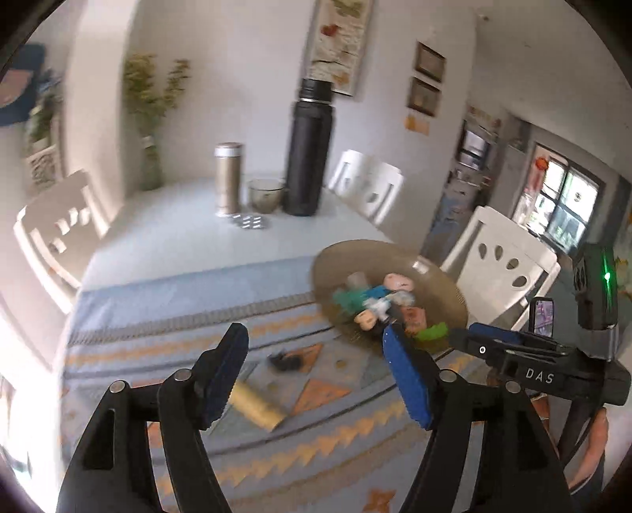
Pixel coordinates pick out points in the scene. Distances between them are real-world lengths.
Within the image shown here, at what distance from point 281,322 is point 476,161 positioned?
186.50 inches

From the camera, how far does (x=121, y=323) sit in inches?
11.22

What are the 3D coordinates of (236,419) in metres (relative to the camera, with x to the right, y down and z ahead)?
(-0.088, 0.178, 0.225)

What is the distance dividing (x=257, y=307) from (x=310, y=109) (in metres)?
0.475

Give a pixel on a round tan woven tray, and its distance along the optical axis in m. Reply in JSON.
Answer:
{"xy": [340, 257], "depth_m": 0.435}

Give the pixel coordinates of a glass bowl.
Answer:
(266, 193)

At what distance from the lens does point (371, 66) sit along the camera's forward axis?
0.857 meters

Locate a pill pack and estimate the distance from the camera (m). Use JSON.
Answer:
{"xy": [249, 221], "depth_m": 0.611}

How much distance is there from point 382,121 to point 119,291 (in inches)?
51.10

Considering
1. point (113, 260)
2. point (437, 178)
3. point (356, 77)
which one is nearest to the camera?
point (113, 260)

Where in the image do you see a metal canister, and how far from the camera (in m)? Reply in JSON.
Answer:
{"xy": [228, 178], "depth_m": 0.566}

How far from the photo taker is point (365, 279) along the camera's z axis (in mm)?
422

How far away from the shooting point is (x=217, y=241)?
515 millimetres

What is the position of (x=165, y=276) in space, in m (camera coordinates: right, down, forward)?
(-0.275, 0.024, 0.393)

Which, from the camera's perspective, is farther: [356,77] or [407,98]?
[407,98]

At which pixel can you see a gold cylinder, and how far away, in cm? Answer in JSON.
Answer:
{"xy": [257, 407], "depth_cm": 23.5}

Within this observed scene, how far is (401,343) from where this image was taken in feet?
0.316

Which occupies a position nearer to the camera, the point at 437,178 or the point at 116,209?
the point at 116,209

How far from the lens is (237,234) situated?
0.554m

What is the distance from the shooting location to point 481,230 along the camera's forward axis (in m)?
0.670

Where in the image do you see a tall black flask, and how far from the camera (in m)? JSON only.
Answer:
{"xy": [311, 154], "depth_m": 0.574}

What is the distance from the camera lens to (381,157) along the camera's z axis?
3.954 ft

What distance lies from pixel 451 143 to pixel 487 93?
127.89 inches
